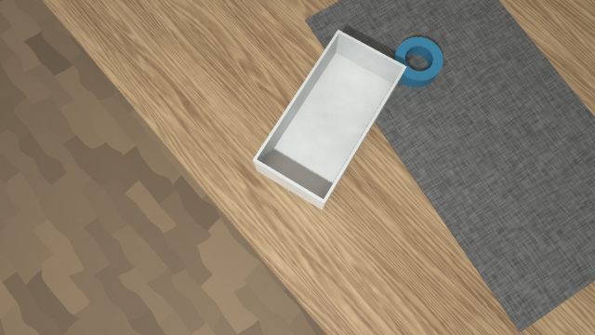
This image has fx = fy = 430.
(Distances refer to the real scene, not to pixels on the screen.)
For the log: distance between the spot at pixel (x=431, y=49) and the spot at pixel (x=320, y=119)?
15 centimetres

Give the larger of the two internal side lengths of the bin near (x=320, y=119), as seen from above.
17 centimetres

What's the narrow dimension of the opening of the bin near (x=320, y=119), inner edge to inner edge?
8 centimetres

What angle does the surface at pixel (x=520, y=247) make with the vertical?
90°

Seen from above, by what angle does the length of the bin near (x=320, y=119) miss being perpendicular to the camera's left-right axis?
33°

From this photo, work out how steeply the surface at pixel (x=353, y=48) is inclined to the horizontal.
90°

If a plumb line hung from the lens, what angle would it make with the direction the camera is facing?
14°

